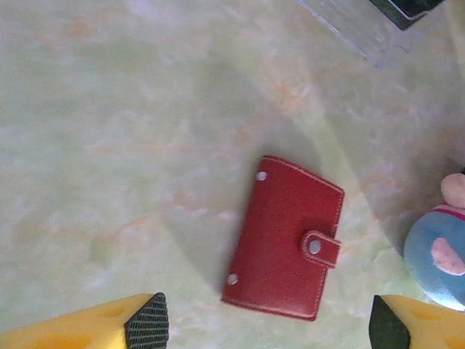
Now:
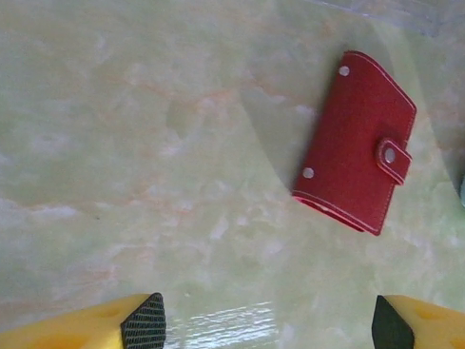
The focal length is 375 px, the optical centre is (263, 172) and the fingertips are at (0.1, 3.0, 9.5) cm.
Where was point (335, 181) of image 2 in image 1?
[261, 280]
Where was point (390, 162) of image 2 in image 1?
[316, 252]
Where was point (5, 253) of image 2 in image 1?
out of view
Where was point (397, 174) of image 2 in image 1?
[326, 261]
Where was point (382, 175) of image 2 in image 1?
[310, 265]
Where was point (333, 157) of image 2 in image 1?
[257, 259]
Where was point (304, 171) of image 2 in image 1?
[229, 278]
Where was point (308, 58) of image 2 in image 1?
[228, 167]
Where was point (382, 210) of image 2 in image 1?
[316, 296]
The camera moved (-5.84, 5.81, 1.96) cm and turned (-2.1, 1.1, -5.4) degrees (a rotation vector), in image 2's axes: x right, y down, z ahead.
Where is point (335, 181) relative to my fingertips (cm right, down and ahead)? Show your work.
Match in image 1: (261, 280)
Lens distortion: small
With the camera's turn undone = (261, 280) rotated by (2.1, -1.1, 5.4) degrees = (244, 264)
Disparity in x = 244 - 335 = -91 px
Pixels from centre = 244 - 263 = -19 px
Depth = (focal length * move right - pixels from centre * move ahead) / disparity = (375 * (-5.84) - (-19) * 1.96) / (-91) = (-2190 - (-37.24)) / (-91) = -2152.76 / (-91) = 23.7 cm
Right of the camera = (x - centre x) * depth / focal length = (335 - 263) * 23.7 / 375 = 4.6 cm
Down from the camera = (y - centre y) * depth / focal length = (181 - 172) * 23.7 / 375 = 0.6 cm
From the fingertips = (right, down, depth) - fingertips = (4.6, 0.6, 23.7) - (0.1, 3.0, 9.5) = (4.5, -2.4, 14.2) cm
Is that point where the fingertips would close? no
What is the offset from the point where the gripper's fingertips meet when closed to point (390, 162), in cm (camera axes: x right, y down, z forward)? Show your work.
Match in image 1: (316, 252)
Lens distortion: small
With the camera's turn undone = (316, 252) rotated by (2.1, -1.1, 5.4) degrees = (301, 242)
Disparity in x = 301 - 390 = -89 px
Pixels from centre = 301 - 263 = 38 px
Depth = (focal length * move right - pixels from centre * move ahead) / disparity = (375 * (-5.84) - 38 * 1.96) / (-89) = (-2190 - 74.48) / (-89) = -2264.48 / (-89) = 25.4 cm
Right of the camera = (x - centre x) * depth / focal length = (390 - 263) * 25.4 / 375 = 8.6 cm
Down from the camera = (y - centre y) * depth / focal length = (162 - 172) * 25.4 / 375 = -0.7 cm
From the fingertips = (right, down, depth) - fingertips = (8.6, -0.7, 25.4) - (0.1, 3.0, 9.5) = (8.5, -3.7, 15.9) cm
Is that point where the fingertips would close? no
